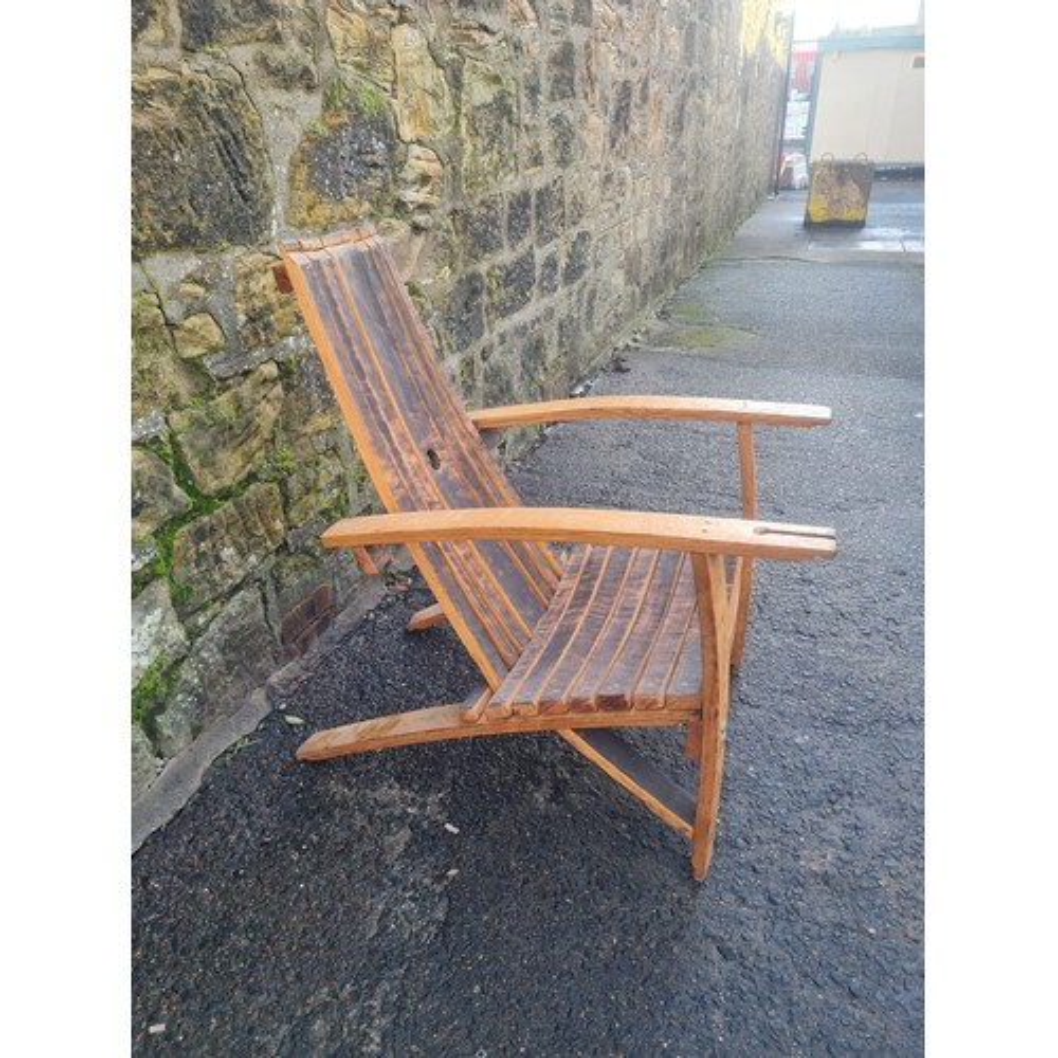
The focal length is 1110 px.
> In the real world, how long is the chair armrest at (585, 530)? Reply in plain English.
close to 0.70 meters
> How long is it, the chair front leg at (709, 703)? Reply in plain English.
Looks like 0.45 meters.
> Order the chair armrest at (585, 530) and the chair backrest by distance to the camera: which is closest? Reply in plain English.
The chair armrest is closer to the camera.
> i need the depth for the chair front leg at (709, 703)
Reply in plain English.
I'd say 1.57 meters.
